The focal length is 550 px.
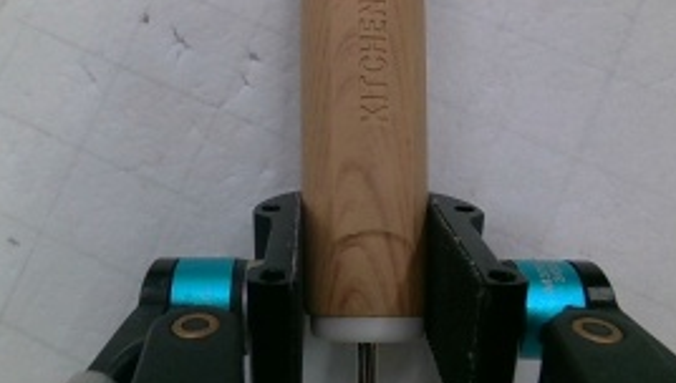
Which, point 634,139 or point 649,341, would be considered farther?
point 634,139

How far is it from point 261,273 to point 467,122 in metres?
0.063

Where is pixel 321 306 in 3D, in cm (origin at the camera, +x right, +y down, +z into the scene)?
(-0.3, 1.7, 8.2)

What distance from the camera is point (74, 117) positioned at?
114 millimetres

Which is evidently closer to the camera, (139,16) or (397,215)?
(397,215)

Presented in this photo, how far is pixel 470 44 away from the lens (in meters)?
0.118

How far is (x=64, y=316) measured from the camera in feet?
0.356

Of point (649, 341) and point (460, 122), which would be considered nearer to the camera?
point (649, 341)

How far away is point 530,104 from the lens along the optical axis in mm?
116

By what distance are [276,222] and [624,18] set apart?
88mm

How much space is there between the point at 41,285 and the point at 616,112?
0.124 metres

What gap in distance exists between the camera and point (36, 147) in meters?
0.113

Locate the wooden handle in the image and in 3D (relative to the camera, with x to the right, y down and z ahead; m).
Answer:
[361, 112], at (0.004, -0.012, 0.085)

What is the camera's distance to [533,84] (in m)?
0.117

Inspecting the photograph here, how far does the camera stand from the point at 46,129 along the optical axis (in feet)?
0.374

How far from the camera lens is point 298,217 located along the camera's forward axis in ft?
0.279

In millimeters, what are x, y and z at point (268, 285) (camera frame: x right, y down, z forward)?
(-9, 12, 69)

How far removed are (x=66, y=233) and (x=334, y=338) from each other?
0.065 m
